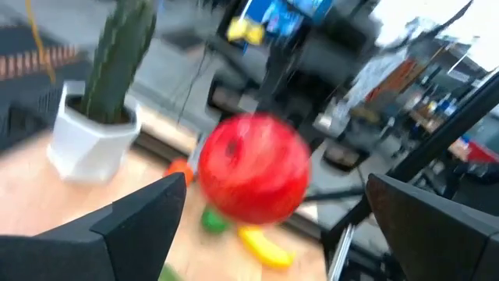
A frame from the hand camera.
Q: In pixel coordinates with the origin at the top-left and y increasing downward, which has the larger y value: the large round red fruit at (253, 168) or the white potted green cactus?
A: the large round red fruit
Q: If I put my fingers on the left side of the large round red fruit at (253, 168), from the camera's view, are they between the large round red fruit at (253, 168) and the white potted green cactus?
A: yes
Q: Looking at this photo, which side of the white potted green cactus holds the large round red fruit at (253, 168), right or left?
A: right
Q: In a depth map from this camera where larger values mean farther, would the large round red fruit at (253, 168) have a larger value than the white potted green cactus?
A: no
